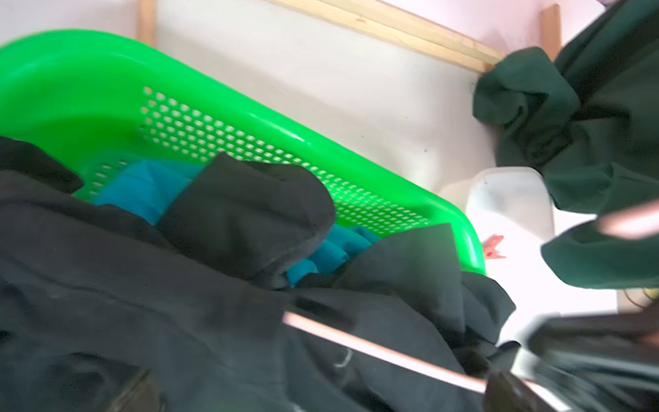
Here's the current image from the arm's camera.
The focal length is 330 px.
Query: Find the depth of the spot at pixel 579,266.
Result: 33.2 cm
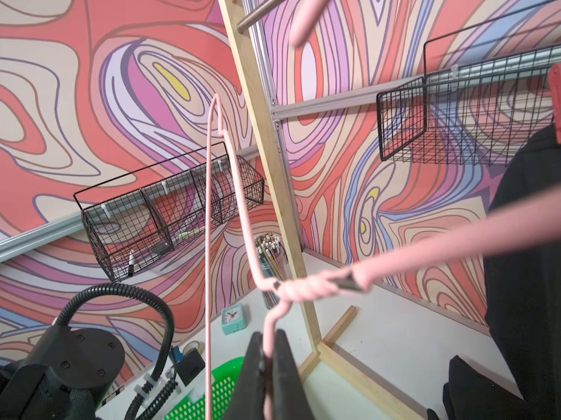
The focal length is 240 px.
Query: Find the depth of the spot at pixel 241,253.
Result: 77.2 cm
